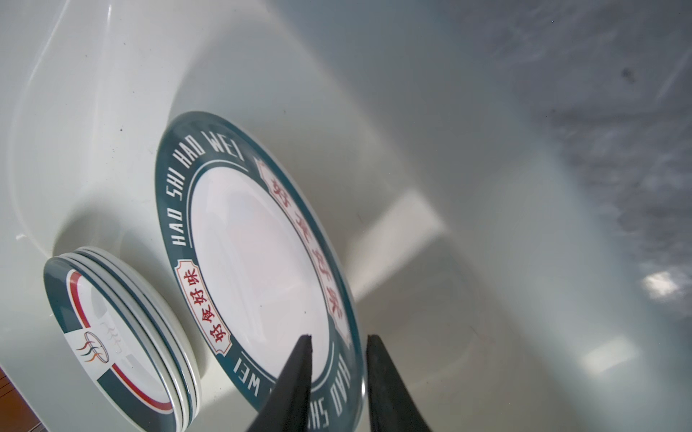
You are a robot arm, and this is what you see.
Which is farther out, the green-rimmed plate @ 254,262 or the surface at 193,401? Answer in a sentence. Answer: As for the green-rimmed plate @ 254,262 and the surface at 193,401, the farther away is the surface at 193,401.
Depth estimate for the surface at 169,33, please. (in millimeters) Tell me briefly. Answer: The surface at 169,33 is at a depth of 130 millimeters.
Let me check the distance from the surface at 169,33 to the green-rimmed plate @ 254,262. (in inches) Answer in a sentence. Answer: In the real scene, the surface at 169,33 and the green-rimmed plate @ 254,262 are separated by 5.0 inches, point to point.
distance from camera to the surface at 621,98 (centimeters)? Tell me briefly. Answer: The surface at 621,98 sits 7.6 centimeters from the camera.
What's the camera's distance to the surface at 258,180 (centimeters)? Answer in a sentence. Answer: From the viewpoint of this photo, the surface at 258,180 is 11.3 centimeters away.
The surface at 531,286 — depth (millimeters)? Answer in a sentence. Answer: In this image, the depth of the surface at 531,286 is roughly 103 millimeters.
